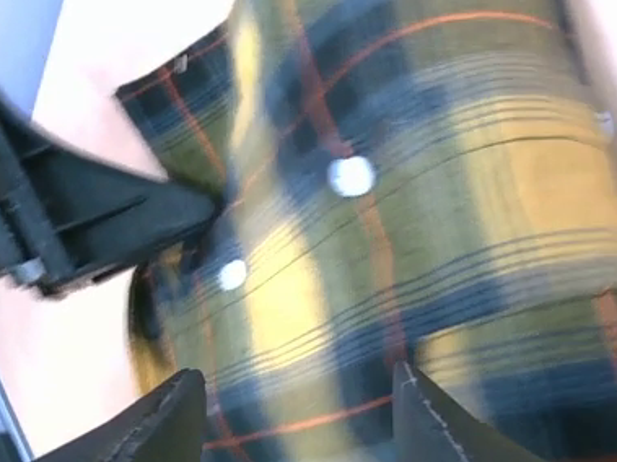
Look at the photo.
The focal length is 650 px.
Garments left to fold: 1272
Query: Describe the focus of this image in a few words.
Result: Soft and blurry.
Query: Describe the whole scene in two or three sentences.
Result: A plaid cloth in green, navy, yellow and white with thin red-orange lines lies bunched up on a pale surface. Two round white spots that look like buttons stand out on it. Black gripper parts reach in from the left and bottom edges.
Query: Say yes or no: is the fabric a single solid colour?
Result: No, the fabric has a multicoloured plaid pattern.
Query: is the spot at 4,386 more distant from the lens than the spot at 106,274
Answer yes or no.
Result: yes
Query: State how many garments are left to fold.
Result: There are 1272 garments left to fold.
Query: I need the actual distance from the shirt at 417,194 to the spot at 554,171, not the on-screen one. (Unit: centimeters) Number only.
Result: 4.3
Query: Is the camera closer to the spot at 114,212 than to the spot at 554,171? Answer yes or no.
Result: no
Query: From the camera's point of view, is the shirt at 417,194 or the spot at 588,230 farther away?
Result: shirt at 417,194
